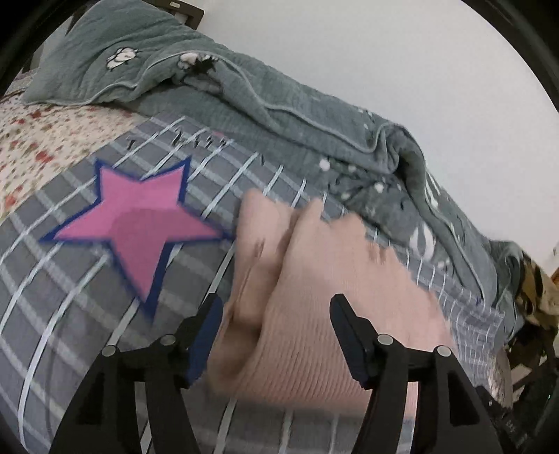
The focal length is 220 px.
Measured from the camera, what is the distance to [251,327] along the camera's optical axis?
137mm

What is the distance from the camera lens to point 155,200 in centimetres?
18.2

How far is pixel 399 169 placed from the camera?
1.228ft

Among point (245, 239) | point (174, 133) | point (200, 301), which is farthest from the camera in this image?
point (174, 133)

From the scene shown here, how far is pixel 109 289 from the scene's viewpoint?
0.11m

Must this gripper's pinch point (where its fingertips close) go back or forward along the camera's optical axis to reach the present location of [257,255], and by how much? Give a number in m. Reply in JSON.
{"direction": "forward", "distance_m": 0.037}

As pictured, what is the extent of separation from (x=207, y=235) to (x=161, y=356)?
13.9 centimetres

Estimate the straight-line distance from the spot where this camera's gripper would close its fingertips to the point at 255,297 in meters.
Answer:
0.02

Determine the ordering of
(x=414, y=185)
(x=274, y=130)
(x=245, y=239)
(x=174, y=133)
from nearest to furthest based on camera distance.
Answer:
(x=245, y=239) < (x=174, y=133) < (x=274, y=130) < (x=414, y=185)

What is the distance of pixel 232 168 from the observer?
258 mm

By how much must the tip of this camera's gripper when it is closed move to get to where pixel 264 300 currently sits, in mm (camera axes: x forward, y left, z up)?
(18, 8, -6)

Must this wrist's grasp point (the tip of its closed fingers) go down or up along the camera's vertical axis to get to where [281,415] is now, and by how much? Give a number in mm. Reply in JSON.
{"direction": "down", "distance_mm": 84}

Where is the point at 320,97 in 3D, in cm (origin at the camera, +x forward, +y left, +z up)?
(37.5, -9.5, 31.0)

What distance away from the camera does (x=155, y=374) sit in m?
0.05

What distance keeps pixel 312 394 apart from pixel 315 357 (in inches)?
0.98

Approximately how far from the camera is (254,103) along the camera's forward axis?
11.45 inches

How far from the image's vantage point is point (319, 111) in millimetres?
343

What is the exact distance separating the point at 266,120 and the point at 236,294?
0.921ft

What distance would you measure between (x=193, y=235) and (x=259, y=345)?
11.3 cm

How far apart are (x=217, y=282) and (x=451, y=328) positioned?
1.560 ft

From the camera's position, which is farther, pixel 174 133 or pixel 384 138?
pixel 384 138

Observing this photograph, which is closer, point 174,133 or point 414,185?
point 174,133

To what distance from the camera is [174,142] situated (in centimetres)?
23.4

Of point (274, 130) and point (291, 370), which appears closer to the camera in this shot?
point (291, 370)

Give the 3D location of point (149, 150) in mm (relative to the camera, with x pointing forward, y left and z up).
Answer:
(213, 154, 113)

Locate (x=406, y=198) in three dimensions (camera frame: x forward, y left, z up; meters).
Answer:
(0.366, -0.260, 0.088)

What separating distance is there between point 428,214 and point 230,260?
422 millimetres
